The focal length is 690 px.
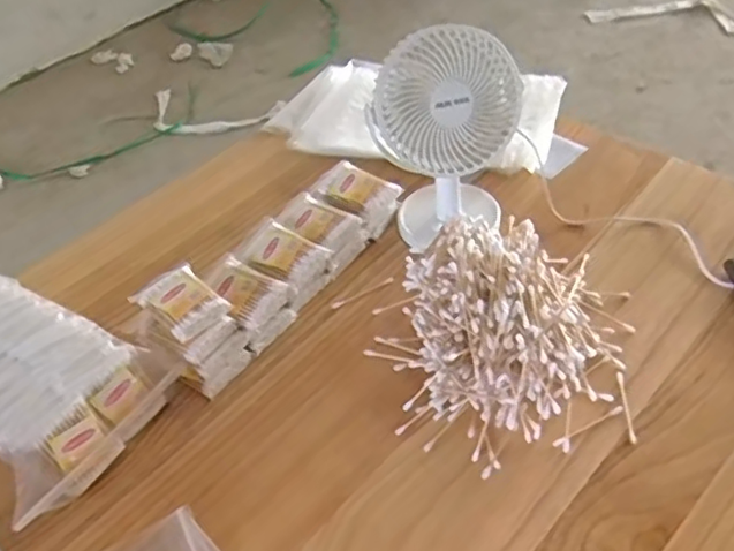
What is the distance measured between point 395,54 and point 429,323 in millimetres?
251

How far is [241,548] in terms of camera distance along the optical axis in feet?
1.767

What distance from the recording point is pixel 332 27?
2.432 metres

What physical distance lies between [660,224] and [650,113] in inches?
51.65

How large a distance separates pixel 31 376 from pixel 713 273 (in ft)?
2.106

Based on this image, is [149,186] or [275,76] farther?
[275,76]

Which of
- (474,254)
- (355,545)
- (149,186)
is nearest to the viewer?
(355,545)

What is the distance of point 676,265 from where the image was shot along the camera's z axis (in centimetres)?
69.7

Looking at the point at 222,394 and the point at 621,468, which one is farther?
the point at 222,394

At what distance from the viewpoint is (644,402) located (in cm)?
59.3

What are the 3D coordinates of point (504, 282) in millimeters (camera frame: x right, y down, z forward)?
(117, 6, 581)

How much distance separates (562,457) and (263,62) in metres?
1.953

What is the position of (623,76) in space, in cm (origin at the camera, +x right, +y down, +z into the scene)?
(75.9, -58.8, 199.5)

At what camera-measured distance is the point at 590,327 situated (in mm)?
634

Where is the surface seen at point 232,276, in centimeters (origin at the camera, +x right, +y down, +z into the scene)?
(-13.0, 0.1, 67.9)

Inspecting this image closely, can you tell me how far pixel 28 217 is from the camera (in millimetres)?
1749

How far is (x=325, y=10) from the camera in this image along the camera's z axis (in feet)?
8.295

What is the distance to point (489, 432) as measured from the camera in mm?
582

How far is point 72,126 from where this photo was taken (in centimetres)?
207.3

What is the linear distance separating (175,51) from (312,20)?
1.597ft

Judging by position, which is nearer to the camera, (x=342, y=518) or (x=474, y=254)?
(x=342, y=518)

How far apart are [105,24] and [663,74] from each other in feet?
5.966

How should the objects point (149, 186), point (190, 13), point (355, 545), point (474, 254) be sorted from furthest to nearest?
point (190, 13) > point (149, 186) > point (474, 254) > point (355, 545)
